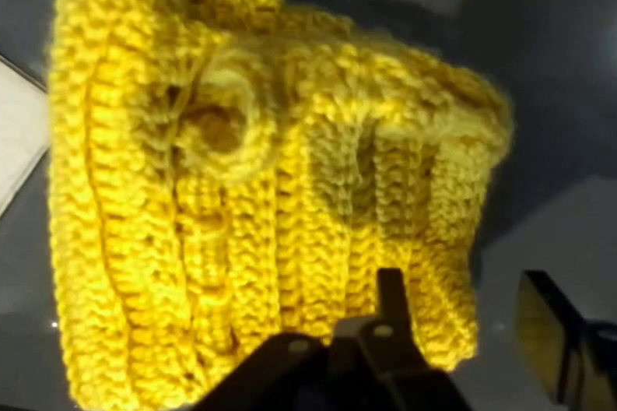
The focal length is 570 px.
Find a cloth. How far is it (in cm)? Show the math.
Position in the image: (270, 226)
Opposite edges: (48, 194), (485, 194)
Apparent span = 485 - 48 = 437 px
Real span ~ 13.4 cm
Distance from the camera = focal length * real span / apparent span = 570 * 13.4 / 437 = 17.5 cm
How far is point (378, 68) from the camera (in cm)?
16.1
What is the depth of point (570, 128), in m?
0.226
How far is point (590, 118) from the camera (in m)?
0.225
